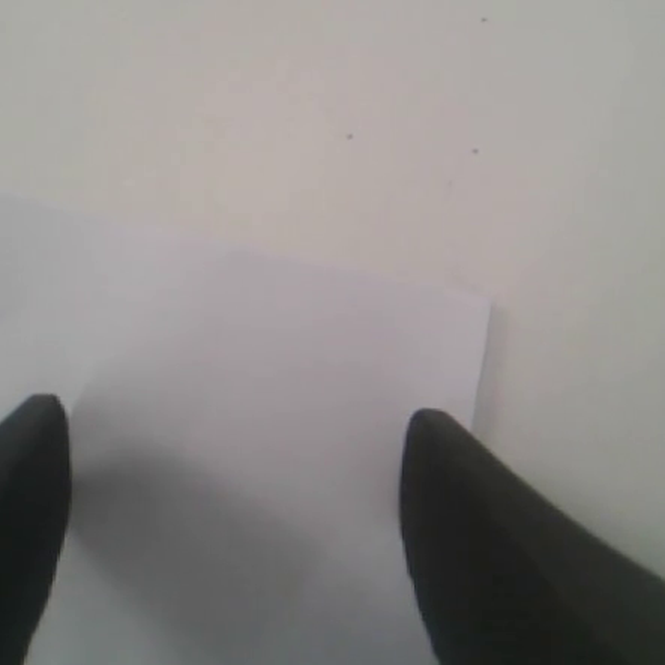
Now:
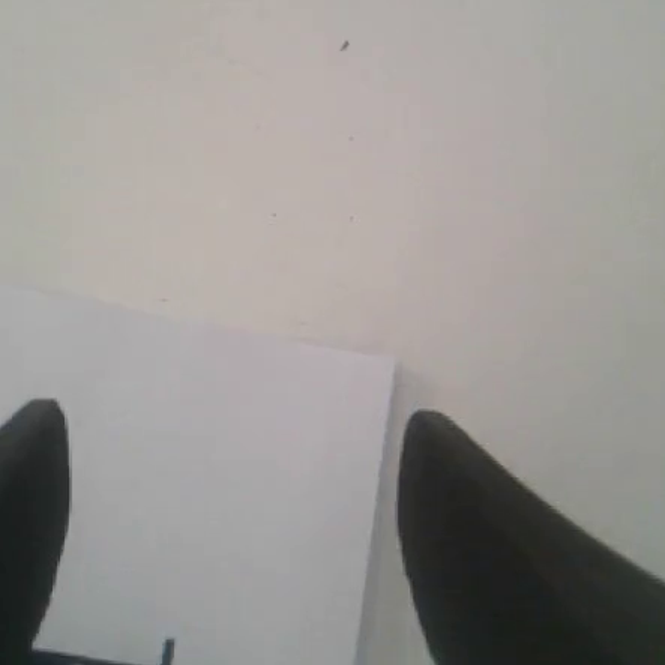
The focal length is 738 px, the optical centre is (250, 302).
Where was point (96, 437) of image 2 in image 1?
[8, 392]
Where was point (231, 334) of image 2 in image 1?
[252, 239]
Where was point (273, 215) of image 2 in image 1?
[341, 45]
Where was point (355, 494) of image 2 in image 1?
hidden
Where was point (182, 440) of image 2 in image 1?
[153, 410]
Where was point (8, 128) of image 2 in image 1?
out of view
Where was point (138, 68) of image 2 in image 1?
out of view
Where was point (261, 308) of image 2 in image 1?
[306, 201]
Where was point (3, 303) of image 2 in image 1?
out of view
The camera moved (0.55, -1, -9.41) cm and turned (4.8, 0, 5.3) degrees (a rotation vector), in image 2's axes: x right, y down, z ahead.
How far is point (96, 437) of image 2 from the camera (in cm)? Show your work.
Match in image 1: (8, 392)
Lens distortion: small
Without the rotation = (8, 392) rotated by (-4.8, 0, -5.3) degrees = (17, 478)
Parallax in x = 17 − 96 = -79 px
Pixels from centre = 17 − 250 = -233 px
Depth = (focal length × move right − pixels from centre × move ahead) ÷ parallax = (738 × 0.55 − (-233) × (-9.41)) ÷ (-79) = (405.9 − 2192.53) ÷ (-79) = -1786.63 ÷ (-79) = 22.6 cm
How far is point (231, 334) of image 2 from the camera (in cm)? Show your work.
Match in image 1: (252, 239)
Lens distortion: small
Without the rotation = (252, 239) rotated by (-4.8, 0, -5.3) degrees = (249, 301)
Parallax in y = 301 − 334 = -33 px
Pixels from centre = 301 − 302 = -1 px
Depth = (focal length × move down − pixels from centre × move ahead) ÷ parallax = (738 × (-1) − (-1) × (-9.41)) ÷ (-33) = (-738 − 9.41) ÷ (-33) = -747.41 ÷ (-33) = 22.6 cm
